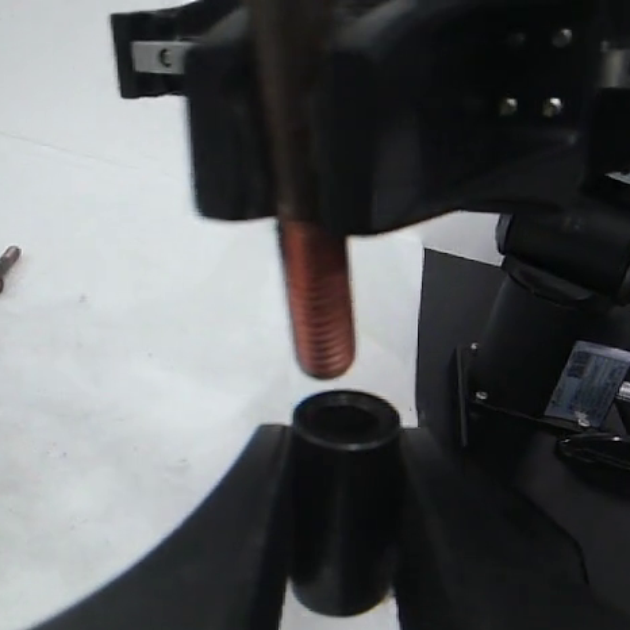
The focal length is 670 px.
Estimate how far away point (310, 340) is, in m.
0.092
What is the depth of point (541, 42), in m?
0.116
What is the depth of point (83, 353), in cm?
42.5
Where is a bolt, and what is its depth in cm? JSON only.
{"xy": [315, 299], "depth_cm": 8.7}
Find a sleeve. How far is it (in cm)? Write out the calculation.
Position in the image: (344, 488)
Endpoints: (345, 390), (345, 615)
Apparent size = 615 - 390 = 225 px
Actual size: about 3.6 cm
Depth = focal length * actual size / apparent size = 670 * 3.6 / 225 = 10.7 cm
